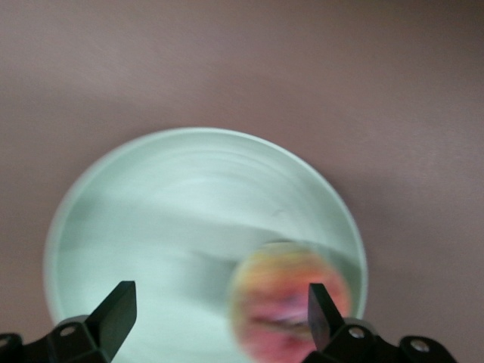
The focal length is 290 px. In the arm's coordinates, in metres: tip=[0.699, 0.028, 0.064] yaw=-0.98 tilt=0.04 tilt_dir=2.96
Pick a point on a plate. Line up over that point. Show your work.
Plate: at (167, 213)
Where the gripper would land: (231, 247)
Offset right in the picture: about -0.048 m
Offset up in the picture: about 0.027 m
Picture right, in the arm's axes = (cos(yaw), sin(yaw)) = (cos(-0.98), sin(-0.98)) = (0.557, -0.830)
Picture up, in the arm's axes = (-sin(yaw), cos(yaw)) = (0.830, 0.557)
Move = offset right * picture right + offset up * picture up = -0.048 * (0.557, -0.830) + 0.027 * (0.830, 0.557) = (-0.004, 0.055) m
Goal = tip + move = (0.699, 0.028) + (-0.004, 0.055) = (0.695, 0.083) m
Distance to move = sqrt((-0.004)^2 + 0.055^2) = 0.055 m
Lined up to begin with (within 0.02 m)? 0.055 >= 0.02, so no
